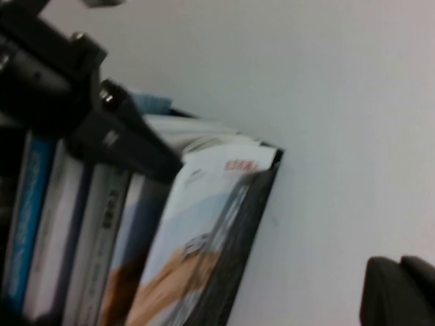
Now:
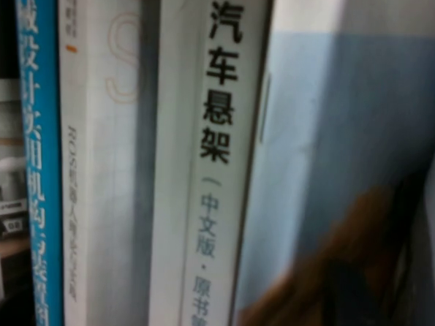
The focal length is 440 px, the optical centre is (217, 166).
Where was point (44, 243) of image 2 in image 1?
[23, 249]
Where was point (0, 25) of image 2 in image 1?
[7, 156]
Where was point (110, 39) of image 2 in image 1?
[70, 187]
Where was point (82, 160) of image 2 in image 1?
[52, 222]
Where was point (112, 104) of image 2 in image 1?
[67, 205]
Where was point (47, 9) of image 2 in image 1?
[45, 170]
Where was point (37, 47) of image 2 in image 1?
[38, 180]
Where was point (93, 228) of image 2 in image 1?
[51, 245]
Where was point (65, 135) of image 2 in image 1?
[45, 212]
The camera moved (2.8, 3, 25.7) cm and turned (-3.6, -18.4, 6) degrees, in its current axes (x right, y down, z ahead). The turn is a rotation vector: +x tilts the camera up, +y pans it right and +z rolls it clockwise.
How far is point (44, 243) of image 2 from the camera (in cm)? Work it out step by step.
In image 1: (23, 249)
Lens distortion: small
Corrected for the turn = (23, 249) rotated by (3.6, 18.4, -6) degrees = (184, 226)
Parallax in x = 184 − 44 = 140 px
Pixels from centre = 184 − 217 = -33 px
Depth = (focal length × move right − pixels from centre × move ahead) ÷ parallax = (440 × 2.8 − (-33) × 25.7) ÷ 140 = (1232 − (-848.1)) ÷ 140 = 2080.1 ÷ 140 = 14.9 cm
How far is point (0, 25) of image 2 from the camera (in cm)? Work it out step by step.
In image 1: (7, 156)
Lens distortion: small
Corrected for the turn = (7, 156) rotated by (3.6, 18.4, -6) degrees = (160, 143)
Parallax in x = 160 − 0 = 160 px
Pixels from centre = 160 − 217 = -57 px
Depth = (focal length × move right − pixels from centre × move ahead) ÷ parallax = (440 × 2.8 − (-57) × 25.7) ÷ 160 = (1232 − (-1464.9)) ÷ 160 = 2696.9 ÷ 160 = 16.9 cm
